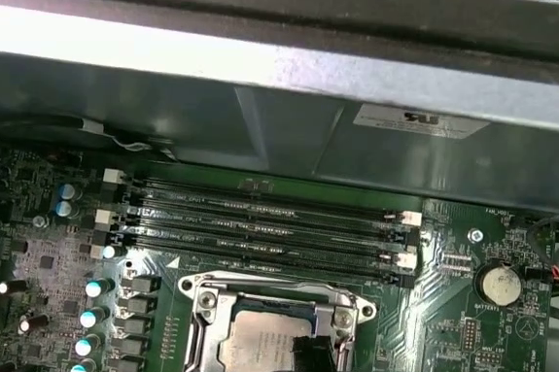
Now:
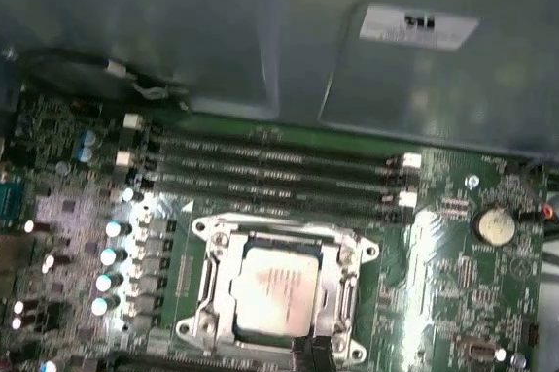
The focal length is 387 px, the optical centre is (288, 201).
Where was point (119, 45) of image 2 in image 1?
[95, 107]
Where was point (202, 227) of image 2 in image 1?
[189, 286]
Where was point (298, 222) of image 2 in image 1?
[291, 281]
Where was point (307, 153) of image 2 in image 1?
[300, 207]
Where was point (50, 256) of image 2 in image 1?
[26, 317]
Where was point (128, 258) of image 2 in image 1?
[110, 318]
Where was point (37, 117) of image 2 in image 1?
[13, 165]
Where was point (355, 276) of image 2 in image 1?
[350, 339]
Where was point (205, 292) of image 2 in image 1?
[192, 357]
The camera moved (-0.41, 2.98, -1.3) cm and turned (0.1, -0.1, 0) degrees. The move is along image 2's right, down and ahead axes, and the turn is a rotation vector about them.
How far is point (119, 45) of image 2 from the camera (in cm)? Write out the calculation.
In image 1: (95, 107)
Lens distortion: small
With the camera's turn undone = (95, 107) rotated by (-0.1, 0.1, 0) degrees = (96, 108)
Shift in y = 108 - 45 = 63 px
Pixels from centre = 108 - 201 = -93 px
Depth = (focal length · move down - pixels from centre · move ahead) / shift = (387 · 2.98 - (-93) · (-1.3)) / 63 = (1153.26 - 120.9) / 63 = 1032.36 / 63 = 16.4 cm
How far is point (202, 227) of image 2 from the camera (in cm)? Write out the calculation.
In image 1: (189, 286)
Lens distortion: small
With the camera's turn undone = (189, 286) rotated by (-0.1, 0.1, 0) degrees = (190, 287)
Shift in y = 287 - 227 = 60 px
Pixels from centre = 287 - 201 = 86 px
Depth = (focal length · move down - pixels from centre · move ahead) / shift = (387 · 2.98 - 86 · (-1.3)) / 60 = (1153.26 - (-111.8)) / 60 = 1265.06 / 60 = 21.1 cm
